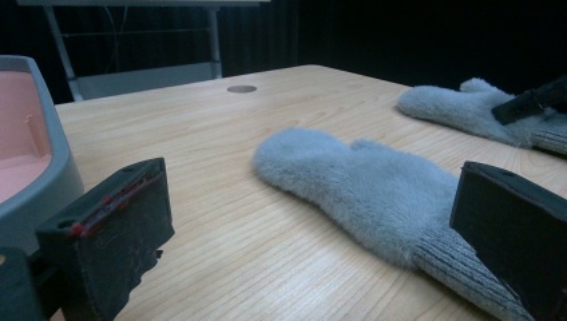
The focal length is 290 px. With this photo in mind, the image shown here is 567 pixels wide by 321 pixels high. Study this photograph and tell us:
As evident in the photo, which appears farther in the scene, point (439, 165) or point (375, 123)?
point (375, 123)

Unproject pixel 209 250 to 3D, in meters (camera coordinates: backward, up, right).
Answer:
(-0.176, -0.054, -0.045)

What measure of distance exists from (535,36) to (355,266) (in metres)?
0.724

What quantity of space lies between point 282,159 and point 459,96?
0.263m

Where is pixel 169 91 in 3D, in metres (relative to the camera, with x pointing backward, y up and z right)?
(-0.477, 0.114, -0.189)

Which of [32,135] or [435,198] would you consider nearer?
[435,198]

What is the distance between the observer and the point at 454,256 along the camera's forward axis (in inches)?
5.60

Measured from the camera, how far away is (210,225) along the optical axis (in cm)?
19.5

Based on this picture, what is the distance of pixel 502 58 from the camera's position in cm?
65.1

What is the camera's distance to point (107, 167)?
0.259 m

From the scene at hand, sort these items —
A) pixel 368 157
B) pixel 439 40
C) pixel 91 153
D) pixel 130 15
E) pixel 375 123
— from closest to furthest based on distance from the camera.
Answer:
pixel 368 157 < pixel 91 153 < pixel 375 123 < pixel 439 40 < pixel 130 15

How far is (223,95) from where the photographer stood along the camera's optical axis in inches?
18.13

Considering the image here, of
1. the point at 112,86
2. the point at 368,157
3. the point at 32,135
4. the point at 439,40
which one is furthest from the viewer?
the point at 112,86

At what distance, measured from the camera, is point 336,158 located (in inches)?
8.16

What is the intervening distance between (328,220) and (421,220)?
6.2 centimetres

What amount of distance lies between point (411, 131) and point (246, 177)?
21.0 cm

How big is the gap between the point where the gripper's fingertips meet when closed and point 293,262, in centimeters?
7.6

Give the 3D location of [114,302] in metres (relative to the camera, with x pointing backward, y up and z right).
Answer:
(-0.064, -0.032, -0.038)

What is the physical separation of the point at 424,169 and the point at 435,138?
16.0 cm

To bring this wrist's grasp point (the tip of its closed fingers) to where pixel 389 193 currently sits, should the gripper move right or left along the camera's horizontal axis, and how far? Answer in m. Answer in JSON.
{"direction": "right", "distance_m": 0.056}

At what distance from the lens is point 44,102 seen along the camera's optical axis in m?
0.135

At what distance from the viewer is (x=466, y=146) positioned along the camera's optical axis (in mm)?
310

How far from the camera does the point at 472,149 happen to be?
0.304m

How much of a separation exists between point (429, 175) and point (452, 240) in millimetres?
52

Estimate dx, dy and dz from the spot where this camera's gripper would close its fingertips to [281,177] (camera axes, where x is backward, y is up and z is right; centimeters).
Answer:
(-11.1, -0.5, -1.1)

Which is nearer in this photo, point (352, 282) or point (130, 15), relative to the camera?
point (352, 282)

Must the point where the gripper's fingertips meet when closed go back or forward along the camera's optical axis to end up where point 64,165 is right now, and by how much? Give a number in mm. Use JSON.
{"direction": "back", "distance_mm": 28}
